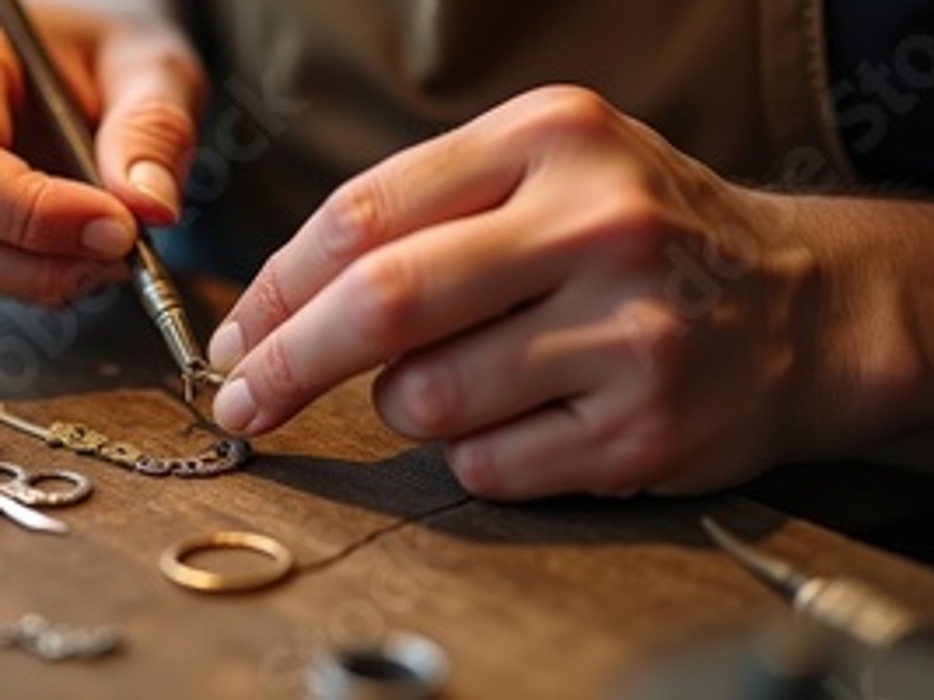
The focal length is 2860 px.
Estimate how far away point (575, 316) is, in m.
0.541
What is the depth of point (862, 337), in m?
0.562
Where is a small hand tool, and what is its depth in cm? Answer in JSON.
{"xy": [57, 99], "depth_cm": 65.7}
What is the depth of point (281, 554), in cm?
53.0
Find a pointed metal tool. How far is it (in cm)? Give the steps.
Pixel: (830, 596)
Endpoints: (701, 523), (932, 642)
Size in the image = √((932 - 701)² + (642 - 523)²) = 260 px
Physical size ≈ 4.5 cm
Depth = focal length · physical size / size in the image = 2860 · 4.5 / 260 = 49.5 cm
